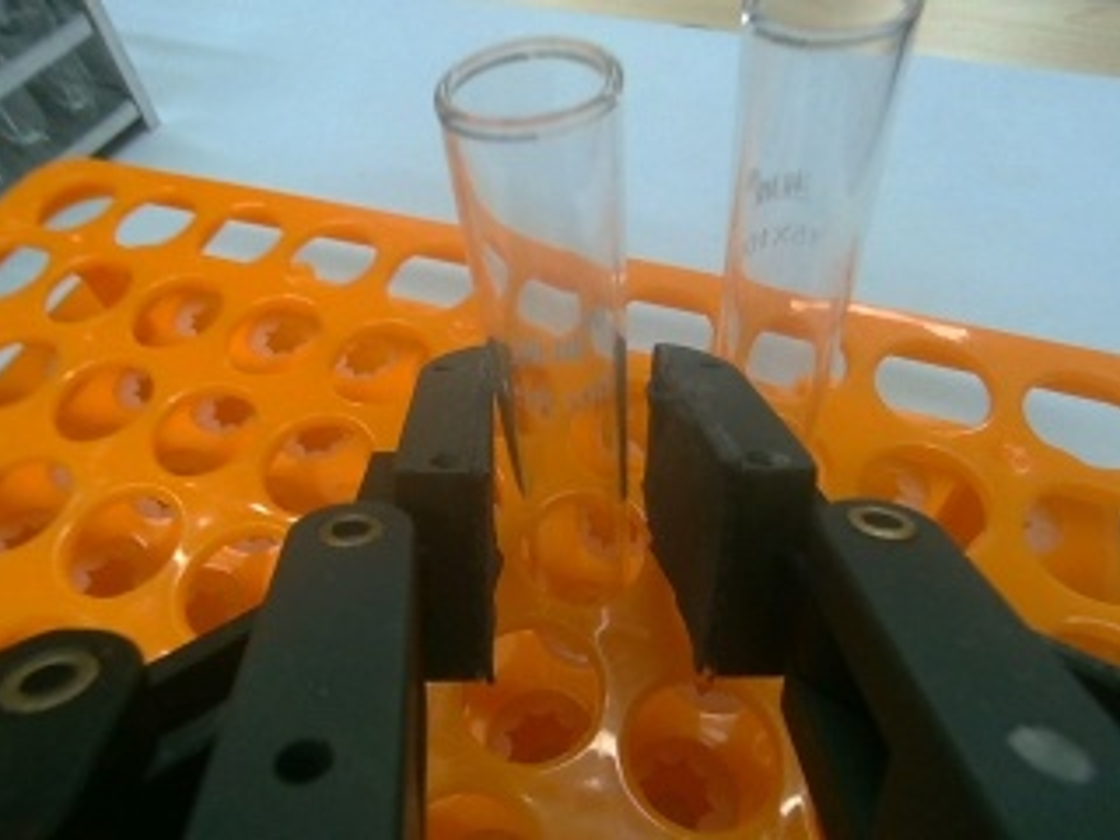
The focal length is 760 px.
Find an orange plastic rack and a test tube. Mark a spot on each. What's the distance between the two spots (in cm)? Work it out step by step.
Orange plastic rack: pixel (117, 390), depth ≈ 13.8 cm
Test tube: pixel (824, 47), depth ≈ 6.5 cm
Gap in the image plane ≈ 10.3 cm
Depth gap = 13.8 - 6.5 = 7.3 cm
Distance = √(gap in the image plane² + depth gap²) = √(10.3² + 7.3²) = 12.6 cm
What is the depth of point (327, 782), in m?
0.04
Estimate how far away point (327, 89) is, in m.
0.28
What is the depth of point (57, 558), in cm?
11.6
